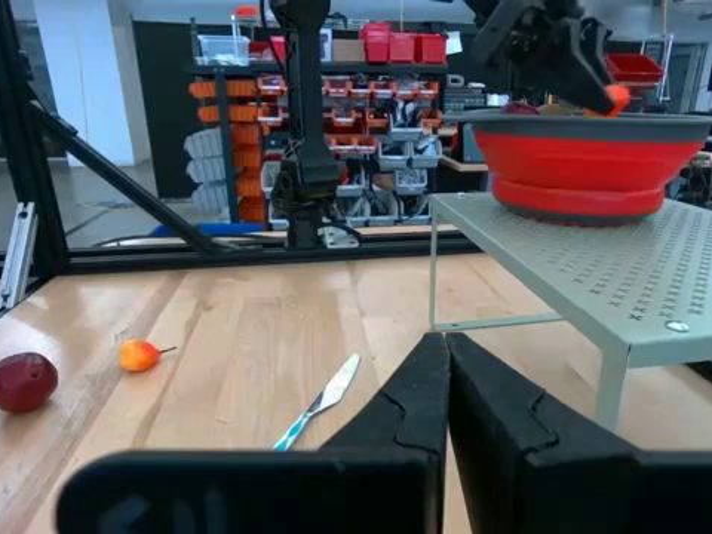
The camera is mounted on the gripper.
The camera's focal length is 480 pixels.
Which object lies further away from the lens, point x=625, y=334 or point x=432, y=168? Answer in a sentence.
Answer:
I'd go with point x=432, y=168.
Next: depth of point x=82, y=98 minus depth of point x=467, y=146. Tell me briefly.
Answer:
Roughly 7.8 feet.
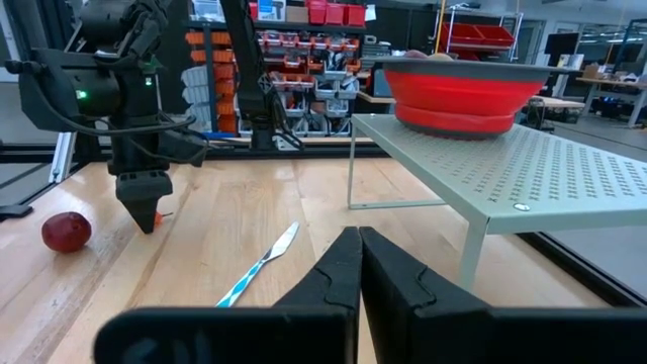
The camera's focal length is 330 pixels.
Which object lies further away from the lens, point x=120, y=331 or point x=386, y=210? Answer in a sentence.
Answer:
I'd go with point x=386, y=210.
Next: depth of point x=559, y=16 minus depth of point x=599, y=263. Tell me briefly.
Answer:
Roughly 14.6 feet.
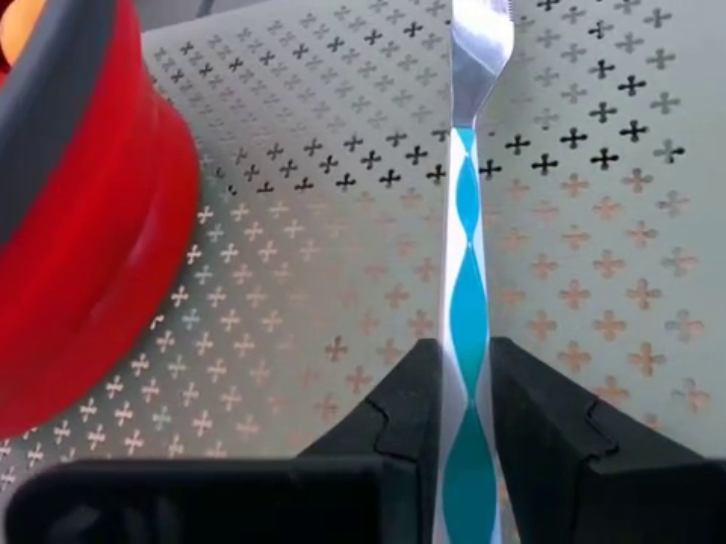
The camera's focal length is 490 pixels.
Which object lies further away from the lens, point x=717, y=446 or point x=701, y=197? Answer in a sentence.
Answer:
I'd go with point x=701, y=197.
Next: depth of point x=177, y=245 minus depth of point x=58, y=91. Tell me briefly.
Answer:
Roughly 0.2 feet.
